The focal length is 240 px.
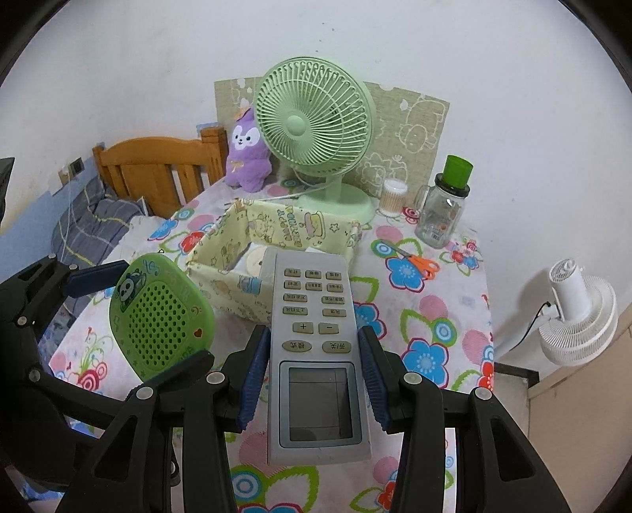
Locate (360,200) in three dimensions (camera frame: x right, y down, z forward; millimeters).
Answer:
(104, -158, 533)

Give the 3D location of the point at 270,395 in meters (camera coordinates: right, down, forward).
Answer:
(-0.019, 0.055, 0.096)

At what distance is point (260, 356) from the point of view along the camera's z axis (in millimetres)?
99

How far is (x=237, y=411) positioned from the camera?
66 millimetres

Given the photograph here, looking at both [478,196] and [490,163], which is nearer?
[490,163]

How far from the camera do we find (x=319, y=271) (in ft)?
0.469

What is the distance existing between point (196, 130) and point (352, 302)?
2.592ft

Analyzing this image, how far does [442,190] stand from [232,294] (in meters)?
0.395

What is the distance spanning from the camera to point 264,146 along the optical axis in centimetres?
52.8

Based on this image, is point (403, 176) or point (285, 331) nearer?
point (285, 331)

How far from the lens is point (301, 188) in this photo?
0.610 meters

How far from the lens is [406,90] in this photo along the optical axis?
38.9 centimetres

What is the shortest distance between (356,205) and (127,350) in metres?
0.497

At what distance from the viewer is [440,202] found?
1.326 ft

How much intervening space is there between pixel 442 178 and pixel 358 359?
0.415 metres

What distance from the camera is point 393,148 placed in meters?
0.499

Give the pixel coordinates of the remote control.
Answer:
(316, 346)

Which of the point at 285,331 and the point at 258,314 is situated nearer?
the point at 285,331
